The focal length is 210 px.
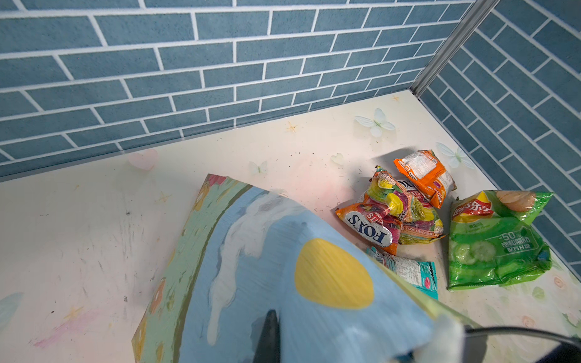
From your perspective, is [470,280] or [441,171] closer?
[470,280]

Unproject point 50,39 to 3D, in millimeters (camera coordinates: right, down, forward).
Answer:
(-305, -169, 264)

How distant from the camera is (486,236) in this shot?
1.355ft

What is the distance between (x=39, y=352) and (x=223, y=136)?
427 mm

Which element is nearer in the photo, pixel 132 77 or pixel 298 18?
pixel 132 77

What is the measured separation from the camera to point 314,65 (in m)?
0.50

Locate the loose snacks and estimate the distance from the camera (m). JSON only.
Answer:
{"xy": [409, 219], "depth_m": 0.432}

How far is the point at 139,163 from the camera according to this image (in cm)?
40.7

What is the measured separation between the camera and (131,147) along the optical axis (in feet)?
1.44

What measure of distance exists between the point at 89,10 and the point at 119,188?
248 millimetres

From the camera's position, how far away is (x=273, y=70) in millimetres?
460

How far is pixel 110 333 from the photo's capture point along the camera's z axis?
27.2 centimetres

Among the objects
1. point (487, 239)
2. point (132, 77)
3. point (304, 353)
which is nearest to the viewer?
point (304, 353)

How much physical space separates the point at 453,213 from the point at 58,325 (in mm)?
716

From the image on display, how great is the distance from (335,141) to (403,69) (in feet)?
1.11

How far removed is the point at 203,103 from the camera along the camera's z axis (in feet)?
1.44

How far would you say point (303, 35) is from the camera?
1.409 ft

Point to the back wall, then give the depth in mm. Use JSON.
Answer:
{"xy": [213, 88], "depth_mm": 426}

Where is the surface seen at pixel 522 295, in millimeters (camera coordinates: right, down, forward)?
(486, 223, 459)
